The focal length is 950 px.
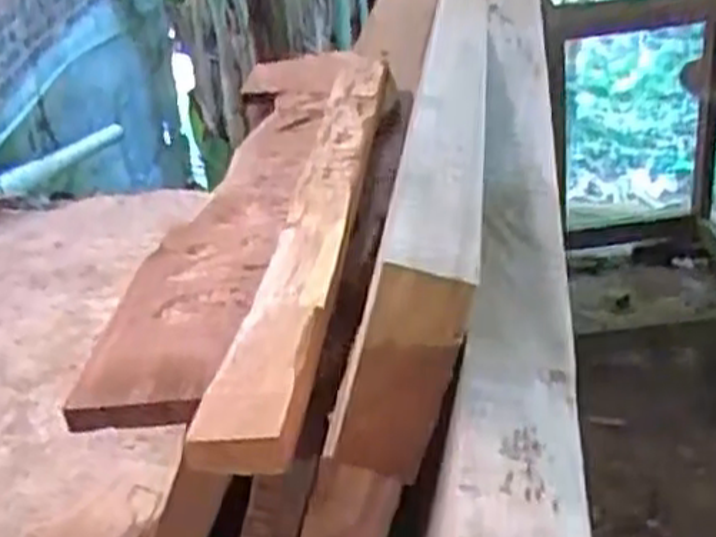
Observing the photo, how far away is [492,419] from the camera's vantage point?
0.979ft

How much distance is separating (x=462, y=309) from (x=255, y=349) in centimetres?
14.6

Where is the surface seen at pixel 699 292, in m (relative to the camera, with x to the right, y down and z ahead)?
(0.696, 0.049, 1.989)

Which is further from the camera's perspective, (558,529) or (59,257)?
(59,257)

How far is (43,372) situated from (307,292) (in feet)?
4.672

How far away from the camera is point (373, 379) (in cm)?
35.5

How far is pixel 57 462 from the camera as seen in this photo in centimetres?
146.1

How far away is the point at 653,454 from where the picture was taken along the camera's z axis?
1.603m

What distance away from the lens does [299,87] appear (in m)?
0.847

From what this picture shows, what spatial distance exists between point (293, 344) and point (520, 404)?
6.37 inches

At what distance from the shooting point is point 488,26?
27.41 inches

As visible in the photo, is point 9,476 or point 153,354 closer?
point 153,354

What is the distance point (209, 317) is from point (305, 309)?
0.080 meters

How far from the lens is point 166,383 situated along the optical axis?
477mm

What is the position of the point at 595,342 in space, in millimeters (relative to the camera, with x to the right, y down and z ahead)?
(421, 132, 1720)

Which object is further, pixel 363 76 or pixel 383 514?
pixel 363 76

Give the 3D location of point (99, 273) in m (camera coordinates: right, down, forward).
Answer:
(-0.625, 0.012, 2.251)

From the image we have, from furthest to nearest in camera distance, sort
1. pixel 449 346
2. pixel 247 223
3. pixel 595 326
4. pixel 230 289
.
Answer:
pixel 595 326 > pixel 247 223 > pixel 230 289 > pixel 449 346

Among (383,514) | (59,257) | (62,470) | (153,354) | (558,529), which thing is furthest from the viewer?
(59,257)

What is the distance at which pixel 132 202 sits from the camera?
2577mm

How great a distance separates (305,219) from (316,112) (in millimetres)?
232

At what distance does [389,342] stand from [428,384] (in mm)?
21

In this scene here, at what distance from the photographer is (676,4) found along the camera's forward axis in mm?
1499
